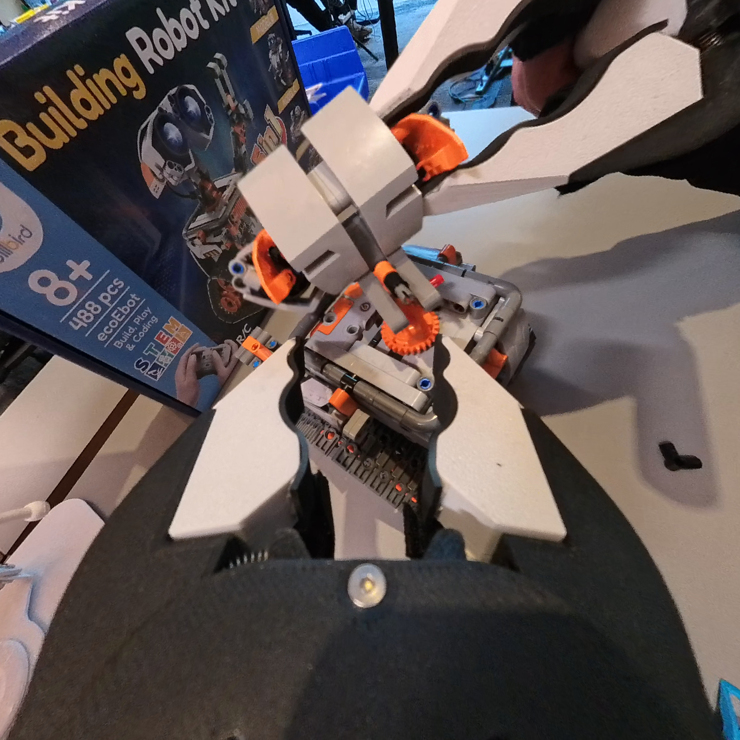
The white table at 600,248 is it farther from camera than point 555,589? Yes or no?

yes

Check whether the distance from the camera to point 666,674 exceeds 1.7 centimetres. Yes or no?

yes

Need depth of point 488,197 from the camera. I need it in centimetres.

11.9 centimetres

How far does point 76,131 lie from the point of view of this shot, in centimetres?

16.6 centimetres

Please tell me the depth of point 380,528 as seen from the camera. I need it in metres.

0.218 metres

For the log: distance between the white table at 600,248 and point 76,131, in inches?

15.3 inches

